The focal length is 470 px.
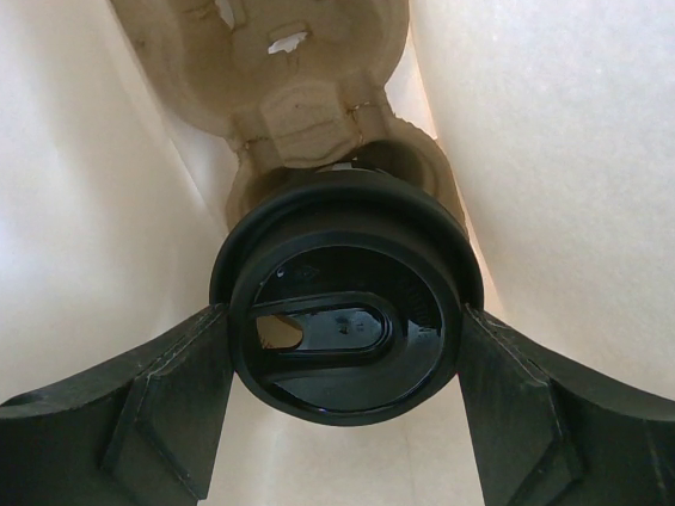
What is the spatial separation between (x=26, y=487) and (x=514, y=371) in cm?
8.6

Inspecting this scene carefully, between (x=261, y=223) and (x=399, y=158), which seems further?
(x=399, y=158)

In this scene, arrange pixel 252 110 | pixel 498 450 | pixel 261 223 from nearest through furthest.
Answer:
1. pixel 498 450
2. pixel 261 223
3. pixel 252 110

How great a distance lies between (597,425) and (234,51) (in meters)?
0.149

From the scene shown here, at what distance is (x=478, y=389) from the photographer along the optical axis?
0.130 m

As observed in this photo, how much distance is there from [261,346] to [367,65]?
0.096 meters

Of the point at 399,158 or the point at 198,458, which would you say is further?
the point at 399,158

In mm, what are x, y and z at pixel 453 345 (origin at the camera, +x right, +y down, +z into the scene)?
(33, 27, 136)

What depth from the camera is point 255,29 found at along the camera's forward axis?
0.153 metres

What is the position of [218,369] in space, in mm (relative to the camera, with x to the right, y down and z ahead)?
(-34, 33, 134)

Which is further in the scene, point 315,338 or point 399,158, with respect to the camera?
point 399,158

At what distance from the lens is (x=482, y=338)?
124mm

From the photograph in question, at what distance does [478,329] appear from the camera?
0.417 ft

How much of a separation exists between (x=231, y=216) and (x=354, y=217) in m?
0.077

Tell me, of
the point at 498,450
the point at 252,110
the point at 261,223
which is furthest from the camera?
the point at 252,110

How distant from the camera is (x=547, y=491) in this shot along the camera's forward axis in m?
0.085

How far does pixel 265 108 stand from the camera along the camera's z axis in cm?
15.6

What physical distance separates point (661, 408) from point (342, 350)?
8.6cm

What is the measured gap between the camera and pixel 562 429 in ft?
0.257

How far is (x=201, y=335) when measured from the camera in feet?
0.397

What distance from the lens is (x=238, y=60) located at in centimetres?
15.9

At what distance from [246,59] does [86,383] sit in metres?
0.116

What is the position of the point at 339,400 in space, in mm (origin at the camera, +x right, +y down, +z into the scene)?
(1, 46, 147)
